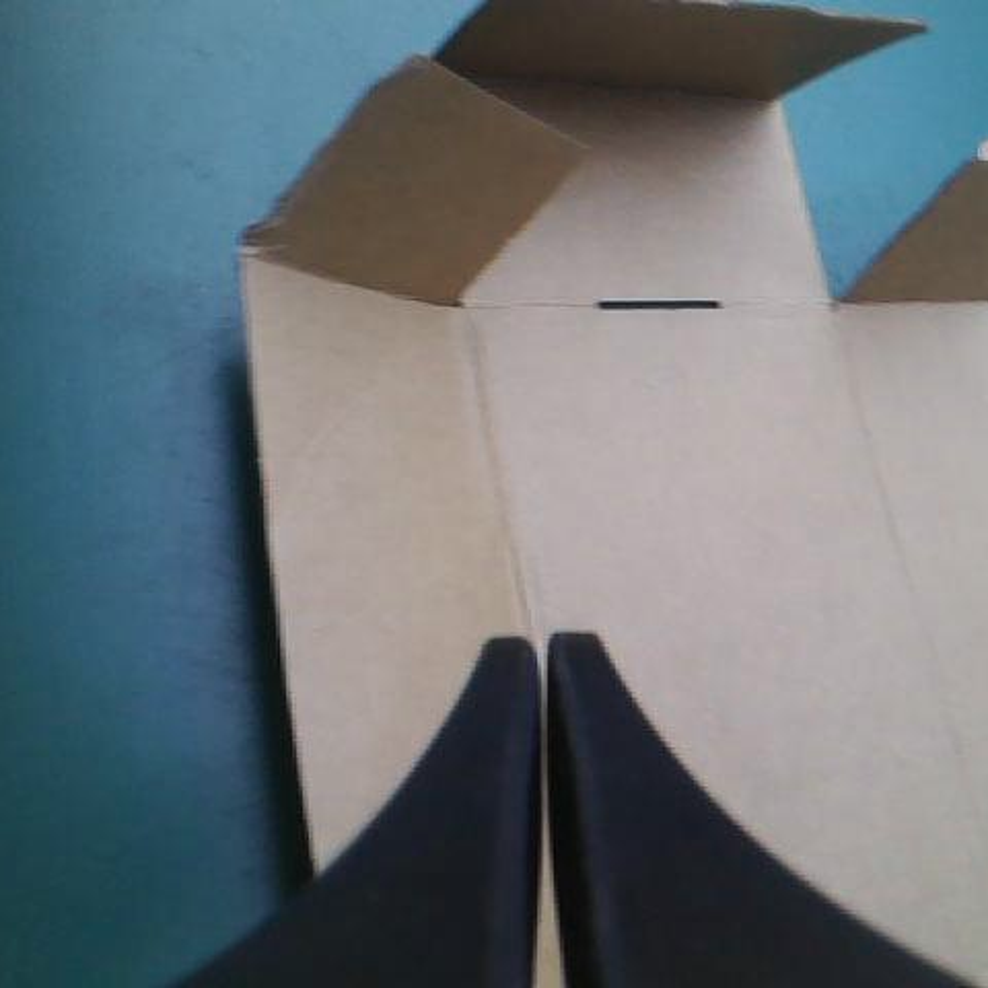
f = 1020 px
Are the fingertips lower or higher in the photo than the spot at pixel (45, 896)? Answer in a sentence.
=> The fingertips are higher in the photo.
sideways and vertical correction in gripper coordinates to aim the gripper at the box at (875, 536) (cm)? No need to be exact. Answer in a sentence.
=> You'd move 15 centimeters right and 12 centimeters down.
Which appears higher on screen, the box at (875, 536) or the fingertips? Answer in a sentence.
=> The box at (875, 536) is higher in the camera image.
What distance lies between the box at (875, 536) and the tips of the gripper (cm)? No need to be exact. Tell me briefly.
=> About 34 centimeters straight-line.
